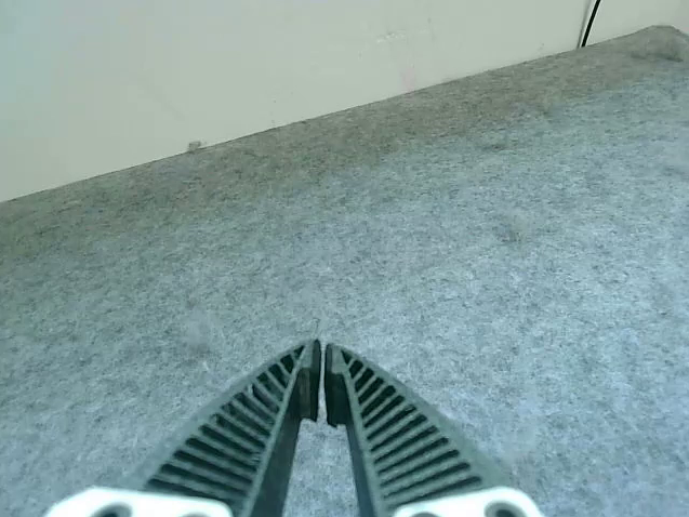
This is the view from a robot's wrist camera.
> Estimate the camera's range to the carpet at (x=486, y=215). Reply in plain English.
The carpet at (x=486, y=215) appears at a camera distance of 12.0 inches.
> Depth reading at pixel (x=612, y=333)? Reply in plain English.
The camera is separated from pixel (x=612, y=333) by 8.9 inches.
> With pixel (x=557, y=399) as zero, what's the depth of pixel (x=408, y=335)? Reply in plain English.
In this image, pixel (x=408, y=335) is behind pixel (x=557, y=399) by roughly 1.5 inches.
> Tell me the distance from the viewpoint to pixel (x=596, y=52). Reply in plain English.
The depth of pixel (x=596, y=52) is 18.2 inches.
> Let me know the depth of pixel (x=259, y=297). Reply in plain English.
The estimated depth of pixel (x=259, y=297) from the camera is 11.0 inches.
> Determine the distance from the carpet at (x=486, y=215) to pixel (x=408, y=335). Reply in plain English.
In the real scene, the carpet at (x=486, y=215) and pixel (x=408, y=335) are separated by 4.2 inches, point to point.
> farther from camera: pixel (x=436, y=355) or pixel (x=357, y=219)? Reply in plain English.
Between pixel (x=436, y=355) and pixel (x=357, y=219), the one lying at greater depth is pixel (x=357, y=219).
